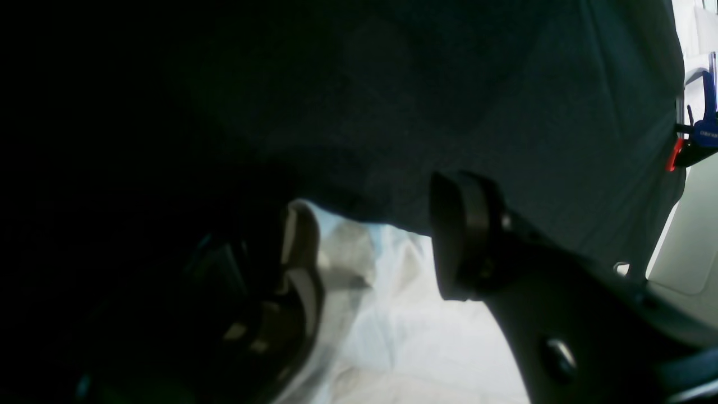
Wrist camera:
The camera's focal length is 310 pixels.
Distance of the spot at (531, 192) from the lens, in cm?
about 22.7 centimetres

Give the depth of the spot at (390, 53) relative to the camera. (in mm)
about 131 millimetres

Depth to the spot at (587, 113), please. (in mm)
about 252 millimetres

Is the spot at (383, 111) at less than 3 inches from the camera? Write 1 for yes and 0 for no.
0

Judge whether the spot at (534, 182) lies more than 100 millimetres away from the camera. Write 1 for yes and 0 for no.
1

